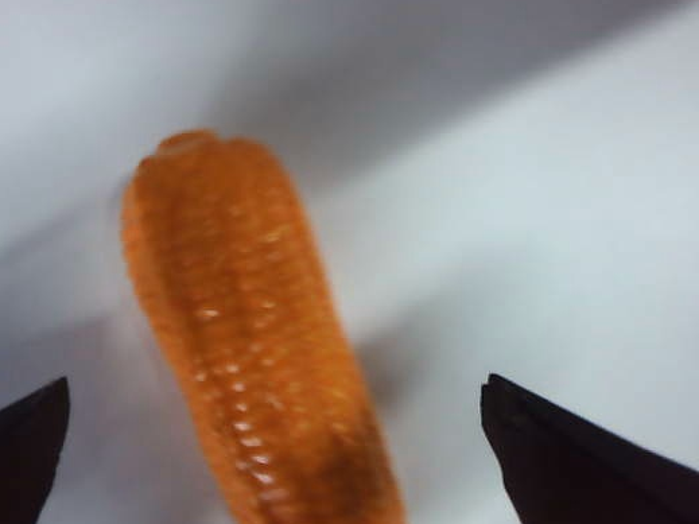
Query: How far in front of the end effector tip, along its axis, is the corn @ (228, 276)? A rough figure will do.
Result: 1 cm
Query: From the camera's perspective on the wrist, up or down to point at the corn @ (228, 276)?
Result: up
Query: What lateral correction lines the TCP up with the corn @ (228, 276)? A rough figure will do.
Result: 1 cm to the left
